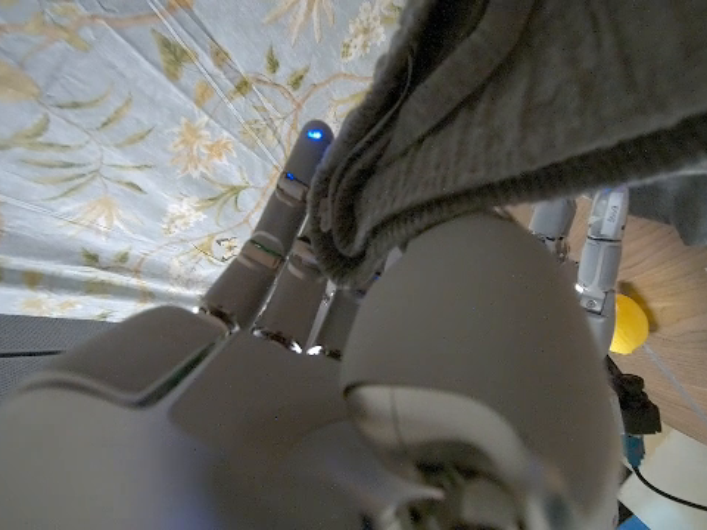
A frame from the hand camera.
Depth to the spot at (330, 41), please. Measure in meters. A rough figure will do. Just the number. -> 0.50
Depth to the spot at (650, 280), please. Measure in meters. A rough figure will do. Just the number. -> 0.35
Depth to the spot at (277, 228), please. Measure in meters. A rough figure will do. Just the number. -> 0.12
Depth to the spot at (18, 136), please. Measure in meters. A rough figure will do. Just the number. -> 0.39
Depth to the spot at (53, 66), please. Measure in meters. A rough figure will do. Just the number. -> 0.36
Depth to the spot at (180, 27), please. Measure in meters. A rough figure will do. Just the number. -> 0.39
